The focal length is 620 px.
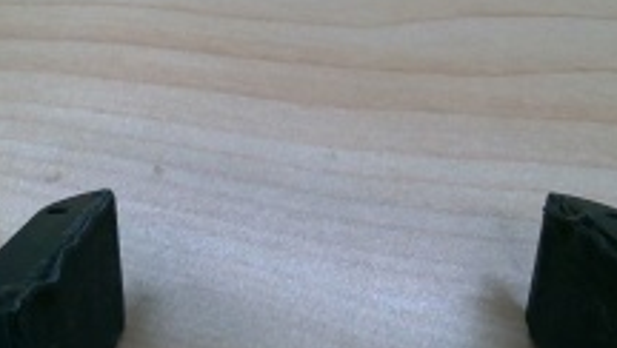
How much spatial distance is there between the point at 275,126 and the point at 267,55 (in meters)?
0.019

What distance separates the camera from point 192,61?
0.131 metres

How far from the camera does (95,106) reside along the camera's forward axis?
0.124 meters

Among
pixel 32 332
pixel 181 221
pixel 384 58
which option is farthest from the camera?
pixel 384 58

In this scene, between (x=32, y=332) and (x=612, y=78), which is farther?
(x=612, y=78)

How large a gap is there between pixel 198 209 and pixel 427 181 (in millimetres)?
43

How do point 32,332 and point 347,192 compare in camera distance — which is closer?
point 32,332

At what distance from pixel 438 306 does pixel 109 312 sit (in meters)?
0.054

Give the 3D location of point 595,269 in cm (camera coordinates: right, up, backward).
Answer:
(3.6, -1.2, -7.9)

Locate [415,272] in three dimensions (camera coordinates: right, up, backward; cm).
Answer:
(1.8, -1.7, -10.8)

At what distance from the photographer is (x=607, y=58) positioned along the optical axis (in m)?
0.137

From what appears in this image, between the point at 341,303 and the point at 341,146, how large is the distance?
3.2 cm

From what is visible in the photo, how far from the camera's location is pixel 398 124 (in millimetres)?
125

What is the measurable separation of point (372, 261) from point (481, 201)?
0.080ft

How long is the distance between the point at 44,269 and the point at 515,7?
0.388ft

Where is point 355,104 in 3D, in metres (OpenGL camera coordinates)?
(0.009, 0.014, -0.128)

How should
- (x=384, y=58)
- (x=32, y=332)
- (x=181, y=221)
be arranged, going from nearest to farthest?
1. (x=32, y=332)
2. (x=181, y=221)
3. (x=384, y=58)

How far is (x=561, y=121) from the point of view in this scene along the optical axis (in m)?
0.128

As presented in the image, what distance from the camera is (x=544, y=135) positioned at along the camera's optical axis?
0.126 m

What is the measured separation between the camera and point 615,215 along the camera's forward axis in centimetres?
8.6

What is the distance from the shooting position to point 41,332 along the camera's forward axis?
0.064 metres

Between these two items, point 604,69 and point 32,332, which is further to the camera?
point 604,69

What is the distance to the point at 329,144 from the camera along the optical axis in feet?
0.400
